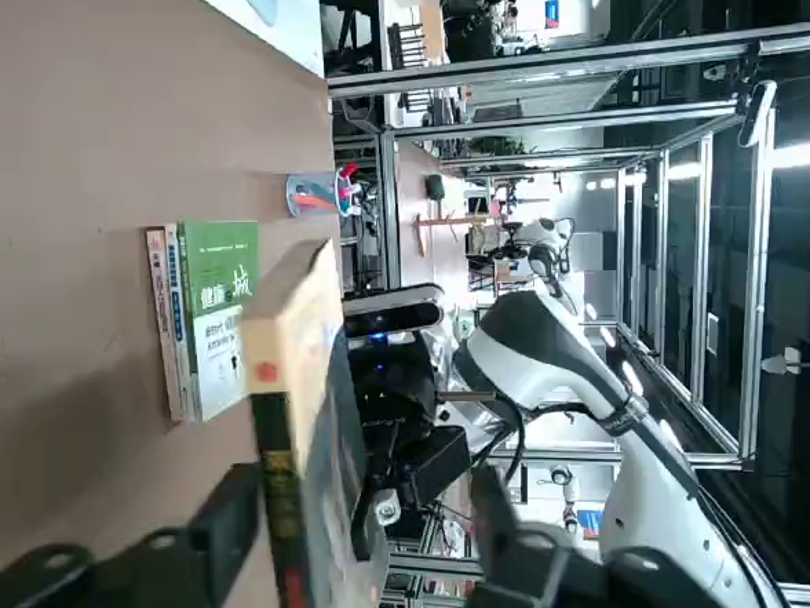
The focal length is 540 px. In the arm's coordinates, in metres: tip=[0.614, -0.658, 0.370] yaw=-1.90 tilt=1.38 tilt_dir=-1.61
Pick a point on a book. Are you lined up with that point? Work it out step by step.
Book: pixel (314, 429)
Spot straight below the gripper: (331, 482)
Gap right in the picture ~ -0.018 m
Gap up in the picture ~ 0.017 m
Picture right, in the arm's axes = (cos(yaw), sin(yaw)) = (cos(-1.90), sin(-1.90)) = (-0.323, -0.946)
Picture up, in the arm's axes = (-sin(yaw), cos(yaw)) = (0.946, -0.323)
Move = gap right * picture right + gap up * picture up = -0.018 * (-0.323, -0.946) + 0.017 * (0.946, -0.323) = (0.022, 0.012) m
Target = tip + move = (0.614, -0.658) + (0.022, 0.012) = (0.636, -0.646) m
Length of the move = sqrt(0.022**2 + 0.012**2) = 0.025 m
Lined up (within 0.02 m)? 0.025 >= 0.02, so no
